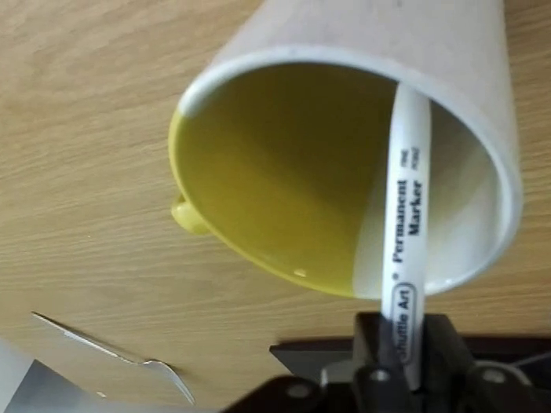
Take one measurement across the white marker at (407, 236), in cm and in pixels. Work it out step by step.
True span ≈ 1.0 cm
Edge pixels: (384, 235), (425, 237)
Span in the image = sqrt((425 - 384)^2 + (237 - 235)^2) = 41 px
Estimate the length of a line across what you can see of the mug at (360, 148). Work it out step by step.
True span ≈ 9.3 cm
Edge pixels: (169, 148), (517, 148)
Span in the image = 517 - 169 = 348 px
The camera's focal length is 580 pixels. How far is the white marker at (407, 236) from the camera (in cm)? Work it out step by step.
Depth = focal length * true span / span in the image = 580 * 1.0 / 41 = 14.1 cm
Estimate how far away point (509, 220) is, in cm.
14.5
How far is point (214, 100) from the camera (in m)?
0.167
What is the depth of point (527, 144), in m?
0.258
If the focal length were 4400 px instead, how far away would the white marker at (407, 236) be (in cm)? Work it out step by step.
Depth = focal length * true span / span in the image = 4400 * 1.0 / 41 = 107.3 cm
